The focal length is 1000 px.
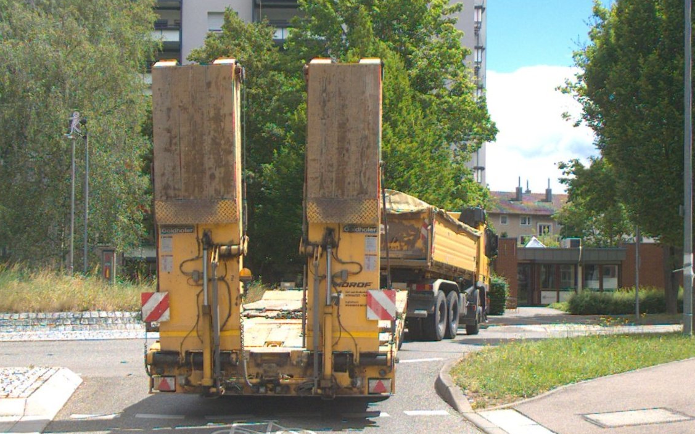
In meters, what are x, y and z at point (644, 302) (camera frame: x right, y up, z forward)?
(15.11, -4.19, 50.85)

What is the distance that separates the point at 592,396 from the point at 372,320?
2.90 metres

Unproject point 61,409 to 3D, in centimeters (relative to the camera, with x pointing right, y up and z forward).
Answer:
(-304, -195, 1045)

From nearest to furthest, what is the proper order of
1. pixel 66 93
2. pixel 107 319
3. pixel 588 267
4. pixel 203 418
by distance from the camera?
pixel 203 418, pixel 107 319, pixel 66 93, pixel 588 267

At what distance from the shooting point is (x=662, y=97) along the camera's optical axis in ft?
72.0

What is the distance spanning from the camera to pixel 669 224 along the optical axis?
22.7 m

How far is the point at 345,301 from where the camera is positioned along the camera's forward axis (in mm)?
9688

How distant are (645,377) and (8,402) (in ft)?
25.3

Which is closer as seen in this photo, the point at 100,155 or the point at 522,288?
the point at 100,155

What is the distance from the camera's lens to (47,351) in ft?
58.8

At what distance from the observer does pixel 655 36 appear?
22.5 meters

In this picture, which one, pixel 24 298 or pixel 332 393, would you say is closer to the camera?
pixel 332 393

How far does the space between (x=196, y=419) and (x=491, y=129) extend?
40169 millimetres

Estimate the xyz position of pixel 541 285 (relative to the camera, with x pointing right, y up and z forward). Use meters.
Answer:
(11.26, -3.81, 57.89)

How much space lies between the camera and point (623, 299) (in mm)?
50461

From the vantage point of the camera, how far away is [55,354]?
17337mm

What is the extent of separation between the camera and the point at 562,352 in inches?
616

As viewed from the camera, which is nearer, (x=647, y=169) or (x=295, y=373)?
(x=295, y=373)

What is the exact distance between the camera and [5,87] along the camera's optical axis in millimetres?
46513

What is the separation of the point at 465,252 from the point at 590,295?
2803cm

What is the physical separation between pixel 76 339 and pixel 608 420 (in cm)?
1296

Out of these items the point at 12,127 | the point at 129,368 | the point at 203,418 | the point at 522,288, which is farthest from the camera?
the point at 522,288

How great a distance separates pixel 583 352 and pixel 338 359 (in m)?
6.94
